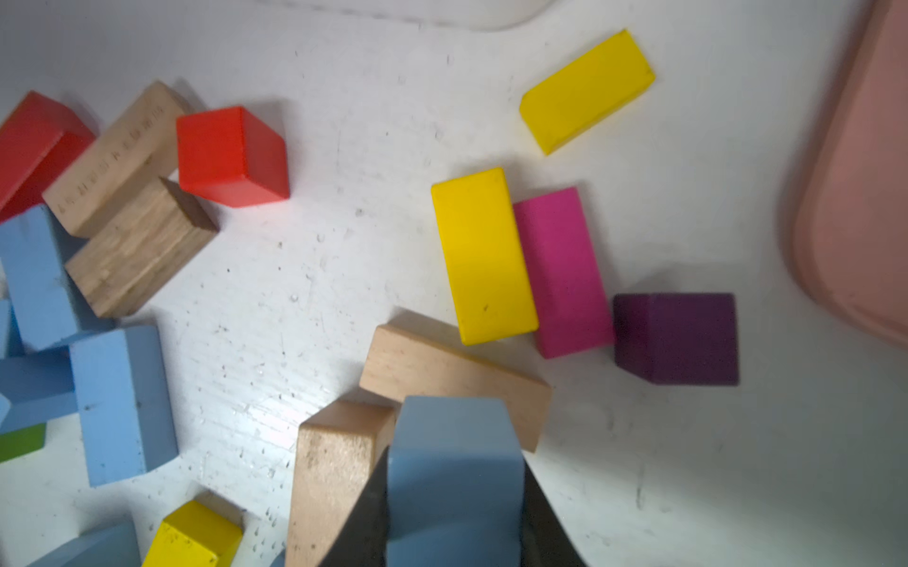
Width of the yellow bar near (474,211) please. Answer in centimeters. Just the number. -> 2.8
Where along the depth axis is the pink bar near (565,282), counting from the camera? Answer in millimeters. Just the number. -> 126
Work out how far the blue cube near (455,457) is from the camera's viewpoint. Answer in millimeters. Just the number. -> 70
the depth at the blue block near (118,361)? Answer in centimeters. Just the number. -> 14.1
